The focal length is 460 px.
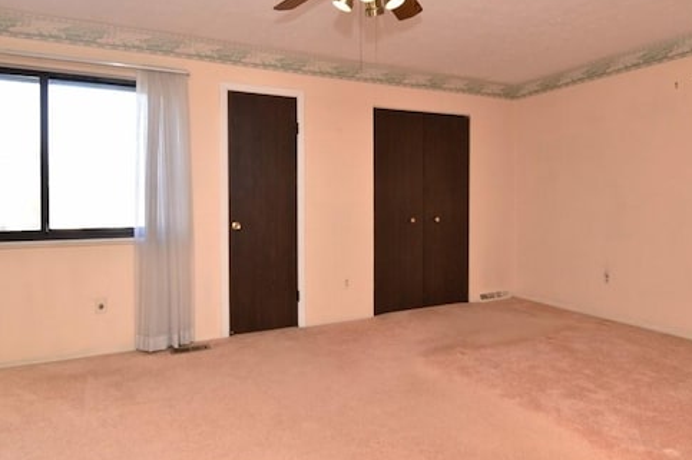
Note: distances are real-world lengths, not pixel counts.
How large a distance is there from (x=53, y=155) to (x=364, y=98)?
9.30 ft

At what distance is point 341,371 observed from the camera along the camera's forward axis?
3292mm

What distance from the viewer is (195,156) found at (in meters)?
3.92

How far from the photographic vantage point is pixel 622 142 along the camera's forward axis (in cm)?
442

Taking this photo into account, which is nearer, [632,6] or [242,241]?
[632,6]

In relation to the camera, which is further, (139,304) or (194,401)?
(139,304)

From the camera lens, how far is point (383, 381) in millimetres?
3111

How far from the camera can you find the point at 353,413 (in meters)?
2.66

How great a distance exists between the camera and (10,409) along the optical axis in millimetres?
2711

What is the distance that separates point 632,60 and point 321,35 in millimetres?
2941

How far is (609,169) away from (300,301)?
11.0 feet

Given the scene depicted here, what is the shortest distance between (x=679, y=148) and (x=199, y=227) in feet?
14.0

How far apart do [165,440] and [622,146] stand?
15.0ft

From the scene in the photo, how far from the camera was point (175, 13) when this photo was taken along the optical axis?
10.7ft

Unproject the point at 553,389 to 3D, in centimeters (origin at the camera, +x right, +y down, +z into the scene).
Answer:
(133, 102, 300)

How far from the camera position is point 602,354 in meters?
3.63

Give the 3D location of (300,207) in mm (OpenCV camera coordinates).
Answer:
(-447, -229, 4404)

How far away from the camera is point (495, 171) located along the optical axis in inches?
219

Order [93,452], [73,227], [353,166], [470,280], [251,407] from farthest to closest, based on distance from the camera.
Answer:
[470,280], [353,166], [73,227], [251,407], [93,452]

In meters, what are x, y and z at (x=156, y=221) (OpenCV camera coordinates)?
(-1.55, -0.08, 3.71)

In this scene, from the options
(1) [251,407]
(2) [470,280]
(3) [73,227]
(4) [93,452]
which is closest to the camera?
(4) [93,452]

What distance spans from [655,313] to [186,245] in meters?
4.25

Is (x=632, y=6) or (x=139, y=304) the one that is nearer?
(x=632, y=6)
